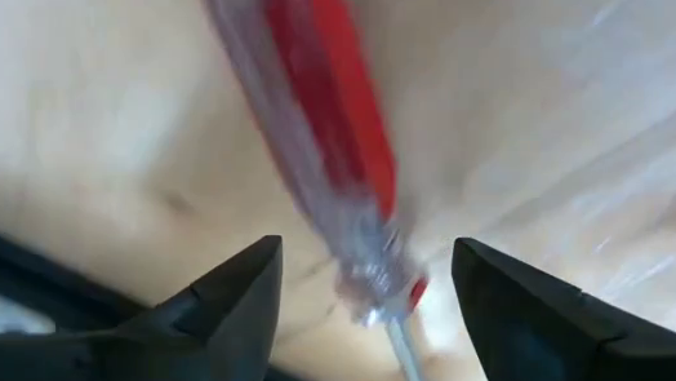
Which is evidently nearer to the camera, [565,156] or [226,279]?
[226,279]

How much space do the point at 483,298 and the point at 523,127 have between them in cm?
3.9

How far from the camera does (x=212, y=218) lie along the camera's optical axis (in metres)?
0.126

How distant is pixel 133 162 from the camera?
11.3cm

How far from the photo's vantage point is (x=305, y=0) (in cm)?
7.8

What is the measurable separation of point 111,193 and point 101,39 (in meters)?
0.051

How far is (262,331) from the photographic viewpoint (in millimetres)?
92

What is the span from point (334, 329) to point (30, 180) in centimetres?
11.7

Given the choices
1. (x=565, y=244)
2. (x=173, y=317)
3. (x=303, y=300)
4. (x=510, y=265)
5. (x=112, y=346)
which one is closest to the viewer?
(x=112, y=346)

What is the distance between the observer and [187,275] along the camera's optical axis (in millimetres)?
149

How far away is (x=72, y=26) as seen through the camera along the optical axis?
87mm

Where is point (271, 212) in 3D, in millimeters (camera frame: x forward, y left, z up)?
(122, 20, -6)

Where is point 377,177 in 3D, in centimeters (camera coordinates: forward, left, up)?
(10.6, -1.0, 0.3)

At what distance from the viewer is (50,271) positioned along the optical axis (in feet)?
0.471

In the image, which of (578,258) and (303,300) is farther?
(303,300)

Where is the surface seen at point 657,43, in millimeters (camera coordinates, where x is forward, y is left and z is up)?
(81, -60, 28)

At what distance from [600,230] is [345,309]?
0.084 m

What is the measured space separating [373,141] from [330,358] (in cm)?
11.7

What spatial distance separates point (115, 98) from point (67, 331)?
0.092 m

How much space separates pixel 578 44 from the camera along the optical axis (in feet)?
0.269

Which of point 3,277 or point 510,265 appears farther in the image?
point 3,277

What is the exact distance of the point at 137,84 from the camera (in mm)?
96

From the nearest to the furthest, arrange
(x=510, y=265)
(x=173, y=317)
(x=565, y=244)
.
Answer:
(x=173, y=317)
(x=510, y=265)
(x=565, y=244)
